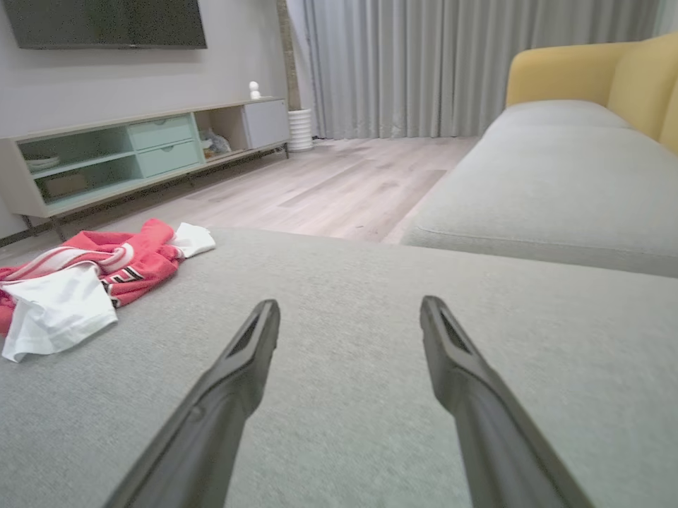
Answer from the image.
Straight-line distance, the wall-mounted television located at column 104, row 22 to pixel column 666, row 203: 2.67 metres.
The distance separating the low console located at column 126, row 152 and pixel column 418, row 56 is roughly 2.75 metres.
In camera coordinates, the grey sofa seat located at column 563, row 191 has a depth of 0.60 metres.
Relative to the camera, pixel column 620, row 27 is deeper than the wall-mounted television located at column 104, row 22 by 0.69 metres.
From where the picture was taken, the low console located at column 126, row 152 is about 2.03 metres away.
